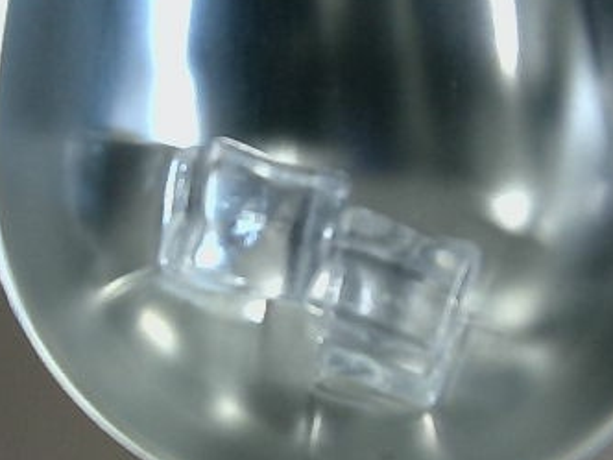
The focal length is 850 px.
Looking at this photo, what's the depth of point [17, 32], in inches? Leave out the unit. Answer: 6.4
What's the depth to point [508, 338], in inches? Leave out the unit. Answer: 6.6
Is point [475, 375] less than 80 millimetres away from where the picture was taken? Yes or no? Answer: no
